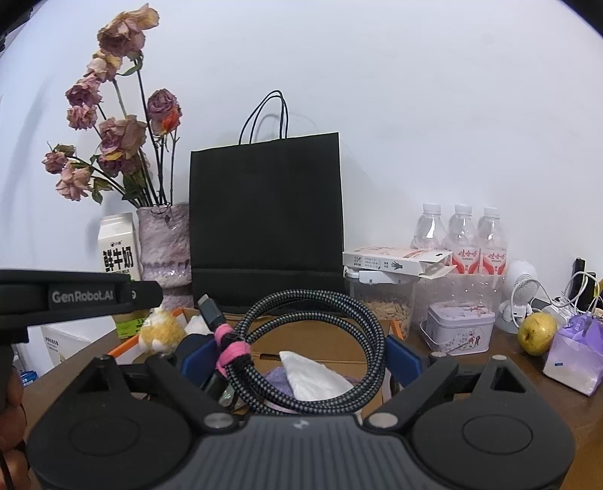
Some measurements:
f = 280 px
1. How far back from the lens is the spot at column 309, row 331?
around 38.0 centimeters
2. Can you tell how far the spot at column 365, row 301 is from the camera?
around 42.4 centimeters
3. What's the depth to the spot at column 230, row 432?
around 5.2 centimeters
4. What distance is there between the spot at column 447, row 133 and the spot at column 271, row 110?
around 33.2 centimeters
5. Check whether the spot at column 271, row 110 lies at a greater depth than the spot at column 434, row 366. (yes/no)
yes
